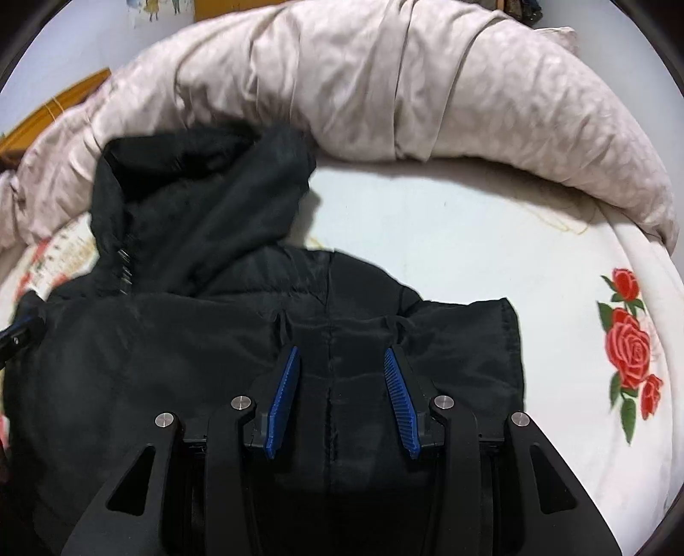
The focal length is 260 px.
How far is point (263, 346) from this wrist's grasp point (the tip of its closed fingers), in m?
0.040

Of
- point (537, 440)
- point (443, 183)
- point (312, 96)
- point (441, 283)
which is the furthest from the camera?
point (443, 183)

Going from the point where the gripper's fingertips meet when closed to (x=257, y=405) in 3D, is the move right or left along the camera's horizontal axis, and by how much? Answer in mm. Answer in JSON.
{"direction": "left", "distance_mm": 26}

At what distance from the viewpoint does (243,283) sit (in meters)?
0.158

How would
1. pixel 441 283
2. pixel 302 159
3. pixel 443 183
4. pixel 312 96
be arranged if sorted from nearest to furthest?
pixel 441 283 → pixel 302 159 → pixel 312 96 → pixel 443 183

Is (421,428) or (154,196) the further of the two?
(154,196)

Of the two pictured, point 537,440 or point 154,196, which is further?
point 154,196

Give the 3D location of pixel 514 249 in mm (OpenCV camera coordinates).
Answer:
(173, -37, 217)

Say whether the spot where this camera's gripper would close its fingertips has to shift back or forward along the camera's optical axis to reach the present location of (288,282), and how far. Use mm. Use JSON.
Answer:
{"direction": "forward", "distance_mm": 34}

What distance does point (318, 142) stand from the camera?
0.979ft

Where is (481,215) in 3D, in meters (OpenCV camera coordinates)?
(0.152, -0.077, 0.248)

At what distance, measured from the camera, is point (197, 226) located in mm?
181

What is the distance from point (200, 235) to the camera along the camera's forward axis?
173 mm

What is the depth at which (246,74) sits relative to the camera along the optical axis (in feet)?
0.760

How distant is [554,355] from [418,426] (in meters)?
0.173

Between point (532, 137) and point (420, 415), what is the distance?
1.029 feet

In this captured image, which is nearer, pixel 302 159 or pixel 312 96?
pixel 302 159

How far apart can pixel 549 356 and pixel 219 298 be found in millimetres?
245

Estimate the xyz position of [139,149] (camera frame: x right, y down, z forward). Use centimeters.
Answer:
(-25.9, -17.7, 22.9)

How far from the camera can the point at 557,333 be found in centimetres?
16.2

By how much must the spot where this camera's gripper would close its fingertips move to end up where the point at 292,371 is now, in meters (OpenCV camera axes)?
(-0.019, -0.004, -0.033)

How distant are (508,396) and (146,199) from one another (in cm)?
37.3

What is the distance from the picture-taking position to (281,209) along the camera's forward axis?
0.197 metres

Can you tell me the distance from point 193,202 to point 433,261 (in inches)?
8.83

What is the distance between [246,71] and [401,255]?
29.5 centimetres

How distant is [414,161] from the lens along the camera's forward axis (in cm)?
31.5

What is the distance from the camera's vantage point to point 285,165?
8.20 inches
